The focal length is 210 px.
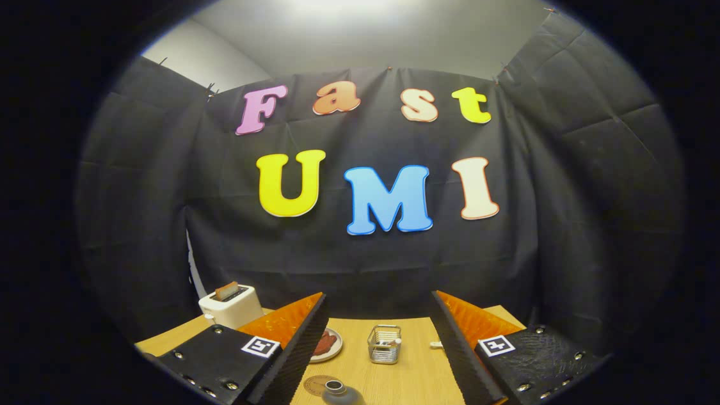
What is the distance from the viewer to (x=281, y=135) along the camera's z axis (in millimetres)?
849

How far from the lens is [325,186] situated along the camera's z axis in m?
0.801

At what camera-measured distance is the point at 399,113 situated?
2.731 ft

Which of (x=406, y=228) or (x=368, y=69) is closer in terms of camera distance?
(x=406, y=228)

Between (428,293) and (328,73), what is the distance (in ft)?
4.209

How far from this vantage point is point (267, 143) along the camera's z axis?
848mm

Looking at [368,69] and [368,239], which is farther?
[368,69]

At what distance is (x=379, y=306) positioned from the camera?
717 millimetres

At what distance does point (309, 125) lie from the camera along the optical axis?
84.8 centimetres

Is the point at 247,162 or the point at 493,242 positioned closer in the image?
the point at 493,242

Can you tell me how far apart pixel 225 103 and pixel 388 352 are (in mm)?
1491

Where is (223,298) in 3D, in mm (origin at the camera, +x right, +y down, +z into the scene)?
(-418, 313, 461)

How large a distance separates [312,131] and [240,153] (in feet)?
1.199

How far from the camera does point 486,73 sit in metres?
0.901

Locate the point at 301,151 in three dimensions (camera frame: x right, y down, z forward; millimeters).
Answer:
(-248, -241, 830)

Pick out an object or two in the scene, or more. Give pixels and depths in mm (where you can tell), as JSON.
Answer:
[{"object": "bench", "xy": [409, 384]}, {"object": "round coaster", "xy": [320, 384]}, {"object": "toaster", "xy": [230, 304], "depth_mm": 428}, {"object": "plate", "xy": [338, 347], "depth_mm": 399}, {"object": "small wire basket", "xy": [384, 344]}, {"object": "bottle", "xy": [345, 401]}]

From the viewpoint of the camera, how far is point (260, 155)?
842mm

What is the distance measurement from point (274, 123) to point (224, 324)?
3.026 ft
